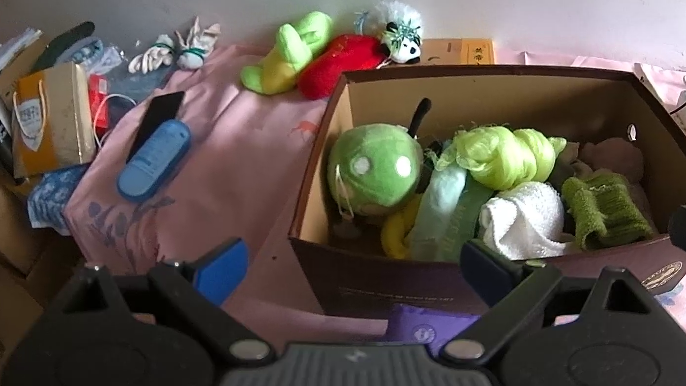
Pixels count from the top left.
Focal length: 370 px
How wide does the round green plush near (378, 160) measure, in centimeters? About 7.3 centimeters, judging by the image.
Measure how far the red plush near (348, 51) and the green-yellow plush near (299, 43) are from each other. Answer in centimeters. 7.7 centimeters or so.
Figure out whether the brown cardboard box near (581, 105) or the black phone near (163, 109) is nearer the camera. The brown cardboard box is closer.
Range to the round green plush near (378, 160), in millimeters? It's roughly 273 millimeters from the lens.
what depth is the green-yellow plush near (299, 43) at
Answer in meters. Around 0.542 meters.
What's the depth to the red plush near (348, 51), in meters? That's 0.553 meters.
